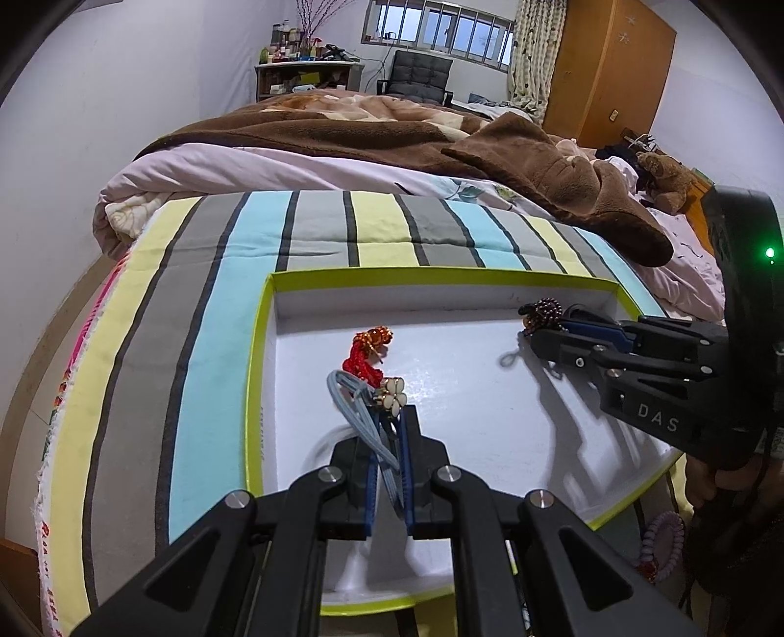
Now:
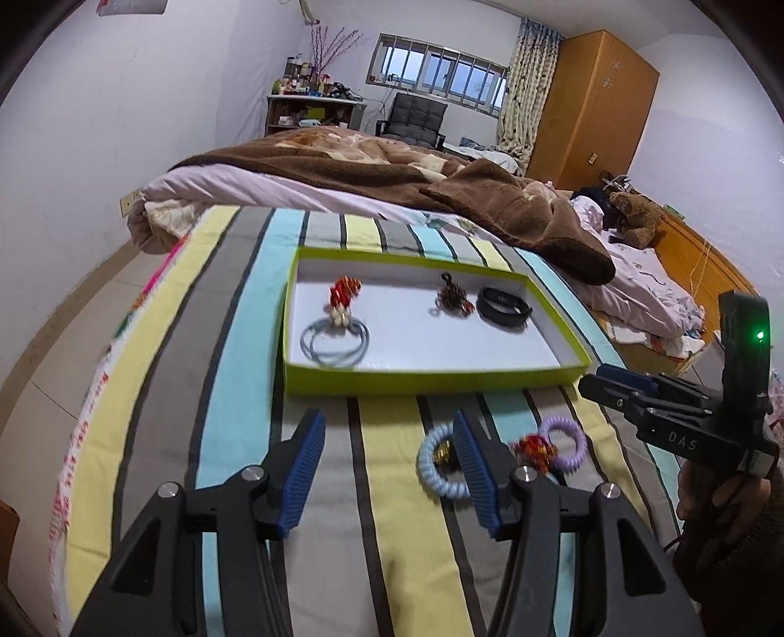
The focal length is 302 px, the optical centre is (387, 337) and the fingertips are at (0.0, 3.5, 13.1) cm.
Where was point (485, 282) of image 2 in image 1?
[568, 298]
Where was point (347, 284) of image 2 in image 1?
[369, 343]
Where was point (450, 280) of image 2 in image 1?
[538, 314]
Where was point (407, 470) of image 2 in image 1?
out of view
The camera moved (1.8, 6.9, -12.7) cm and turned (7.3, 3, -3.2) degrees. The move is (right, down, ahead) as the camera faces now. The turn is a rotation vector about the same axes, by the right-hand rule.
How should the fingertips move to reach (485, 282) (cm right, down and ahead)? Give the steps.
In image 1: (568, 298)
Lens distortion: significant, but it mostly cancels in the depth
Corrected for the turn = (568, 298) rotated by (-7.3, -3, 3.2) degrees = (547, 347)
Disparity in y = 347 − 282 = 65 px
Pixels from centre = 347 − 337 = 10 px
Depth = (focal length × move down − pixels from centre × move ahead) ÷ disparity = (302 × 6.9 − 10 × (-12.7)) ÷ 65 = (2083.8 − (-127)) ÷ 65 = 2210.8 ÷ 65 = 34.0 cm
Right of the camera ≈ 11.6 cm
Down from the camera ≈ -6.5 cm
Offset = (right, down, depth) − fingertips = (11.6, -6.5, 34.0) − (0.0, 3.5, 13.1) = (11.6, -10.0, 20.9) cm
Between the fingers? no
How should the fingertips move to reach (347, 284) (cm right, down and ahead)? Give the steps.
In image 1: (369, 343)
Lens distortion: small
Corrected for the turn = (369, 343) rotated by (-7.3, -3, 3.2) degrees = (351, 380)
Disparity in y = 380 − 284 = 96 px
Pixels from centre = 380 − 337 = 43 px
Depth = (focal length × move down − pixels from centre × move ahead) ÷ disparity = (302 × 6.9 − 43 × (-12.7)) ÷ 96 = (2083.8 − (-546.1)) ÷ 96 = 2629.9 ÷ 96 = 27.4 cm
Right of the camera = (x − centre x) × depth ÷ focal length = (347 − 387) × 27.4 ÷ 302 = -3.6 cm
Down from the camera = (y − centre y) × depth ÷ focal length = (284 − 337) × 27.4 ÷ 302 = -4.8 cm
Offset = (right, down, depth) − fingertips = (-3.6, -4.8, 27.4) − (0.0, 3.5, 13.1) = (-3.6, -8.3, 14.3) cm
Between the fingers? no
